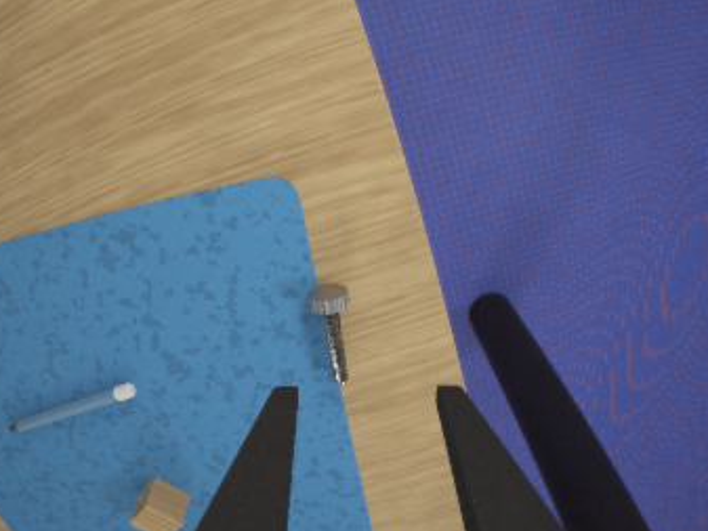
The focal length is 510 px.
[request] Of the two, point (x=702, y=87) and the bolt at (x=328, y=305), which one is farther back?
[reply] Point (x=702, y=87).
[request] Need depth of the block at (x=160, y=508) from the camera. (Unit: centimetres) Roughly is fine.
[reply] 27 centimetres.
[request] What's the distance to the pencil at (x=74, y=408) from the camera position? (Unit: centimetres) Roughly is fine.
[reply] 26 centimetres.
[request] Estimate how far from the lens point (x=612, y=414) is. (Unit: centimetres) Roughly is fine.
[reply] 111 centimetres.
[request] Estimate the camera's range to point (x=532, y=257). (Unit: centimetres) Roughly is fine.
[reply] 94 centimetres.
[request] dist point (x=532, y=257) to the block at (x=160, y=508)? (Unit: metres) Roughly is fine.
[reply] 0.82 metres.
